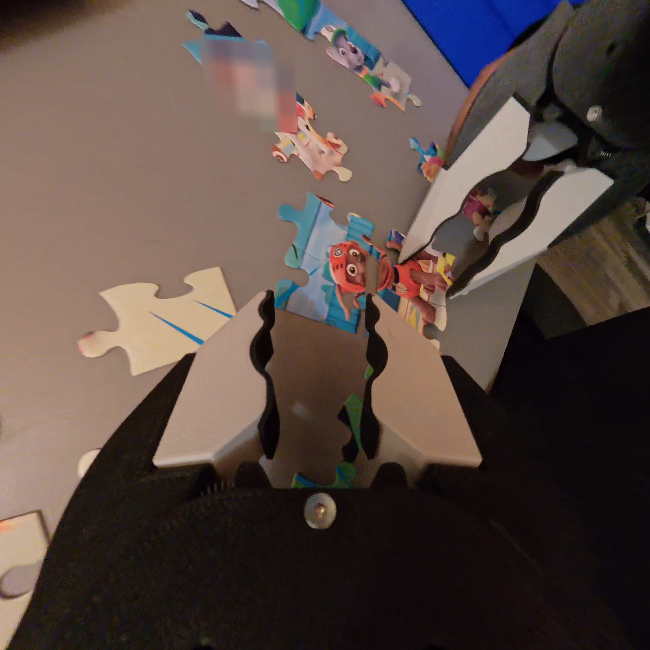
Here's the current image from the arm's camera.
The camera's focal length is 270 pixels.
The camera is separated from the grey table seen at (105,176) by 14.4 centimetres.
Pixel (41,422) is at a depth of 11.8 centimetres.
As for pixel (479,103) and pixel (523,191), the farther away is pixel (523,191).
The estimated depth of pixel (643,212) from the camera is 226.5 centimetres.
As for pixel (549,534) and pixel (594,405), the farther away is pixel (594,405).
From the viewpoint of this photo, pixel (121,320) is 13.6 centimetres away.
